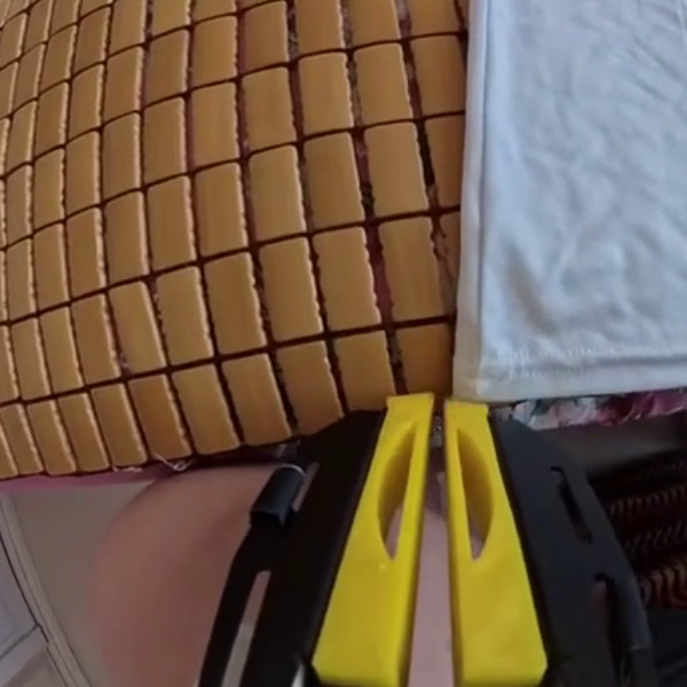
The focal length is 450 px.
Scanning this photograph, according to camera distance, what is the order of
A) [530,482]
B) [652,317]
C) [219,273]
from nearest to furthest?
[530,482] → [652,317] → [219,273]

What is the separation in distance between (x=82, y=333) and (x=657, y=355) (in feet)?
0.958

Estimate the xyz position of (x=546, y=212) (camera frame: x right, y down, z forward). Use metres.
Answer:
(0.086, -0.059, 0.179)

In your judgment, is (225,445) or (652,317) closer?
(652,317)

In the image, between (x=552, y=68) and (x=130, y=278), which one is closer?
(x=552, y=68)

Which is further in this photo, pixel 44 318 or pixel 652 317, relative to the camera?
pixel 44 318

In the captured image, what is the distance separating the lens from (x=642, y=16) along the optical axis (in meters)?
0.173

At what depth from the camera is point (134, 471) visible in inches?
9.28

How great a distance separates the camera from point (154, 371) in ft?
0.743

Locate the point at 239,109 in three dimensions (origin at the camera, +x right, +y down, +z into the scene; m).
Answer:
(-0.056, -0.118, 0.216)

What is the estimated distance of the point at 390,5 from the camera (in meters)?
0.198

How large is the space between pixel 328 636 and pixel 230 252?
0.183 meters

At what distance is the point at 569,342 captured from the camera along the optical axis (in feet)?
0.592

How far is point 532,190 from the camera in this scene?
180 mm

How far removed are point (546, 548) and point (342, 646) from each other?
1.56 inches

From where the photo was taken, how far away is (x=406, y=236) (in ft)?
0.642

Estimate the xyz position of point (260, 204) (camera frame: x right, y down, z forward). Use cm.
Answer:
(-4.0, -6.5, 20.9)

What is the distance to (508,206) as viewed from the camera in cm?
18.0

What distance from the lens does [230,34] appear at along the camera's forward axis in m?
0.215

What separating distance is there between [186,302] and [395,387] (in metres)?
0.109

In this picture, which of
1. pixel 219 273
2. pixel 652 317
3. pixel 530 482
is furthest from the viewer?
pixel 219 273

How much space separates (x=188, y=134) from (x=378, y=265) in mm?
123

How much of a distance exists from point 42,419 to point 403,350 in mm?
218
